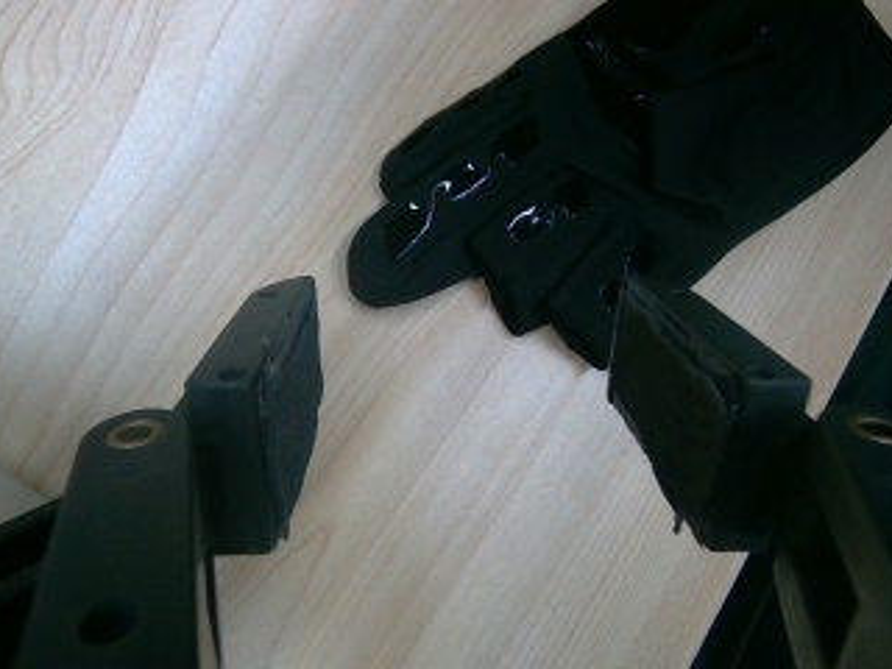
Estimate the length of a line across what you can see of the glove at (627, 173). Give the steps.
Actual size ≈ 9.4 cm
Edge pixels: (530, 54), (707, 269)
Size in the image = √((707 − 530)² + (269 − 54)²) = 278 px
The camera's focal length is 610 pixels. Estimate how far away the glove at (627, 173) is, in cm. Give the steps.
Distance = focal length × actual size ÷ size in the image = 610 × 9.4 ÷ 278 = 20.6 cm
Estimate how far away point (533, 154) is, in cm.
19.3
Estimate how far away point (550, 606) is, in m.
0.190
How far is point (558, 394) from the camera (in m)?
0.199
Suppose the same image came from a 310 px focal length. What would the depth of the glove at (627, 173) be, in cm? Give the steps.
Distance = focal length × actual size ÷ size in the image = 310 × 9.4 ÷ 278 = 10.5 cm
